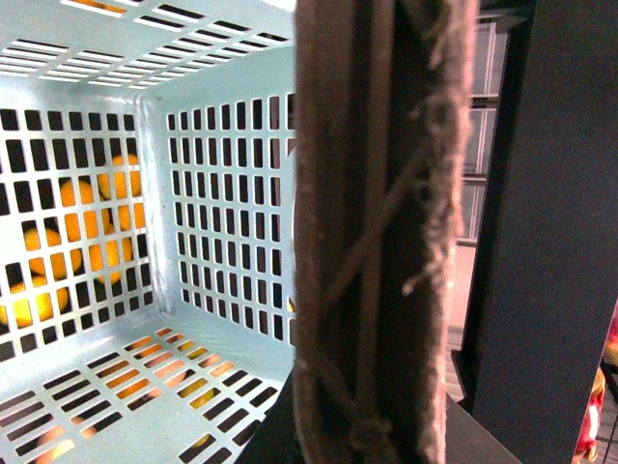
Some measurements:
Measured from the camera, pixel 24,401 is 28.1 cm away.
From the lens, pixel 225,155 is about 30.9 cm away.
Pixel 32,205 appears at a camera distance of 28.0 cm.
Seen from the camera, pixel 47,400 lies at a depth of 28.0 cm.
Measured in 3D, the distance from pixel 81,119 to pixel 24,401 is 21.0 cm.
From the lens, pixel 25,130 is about 26.6 cm away.
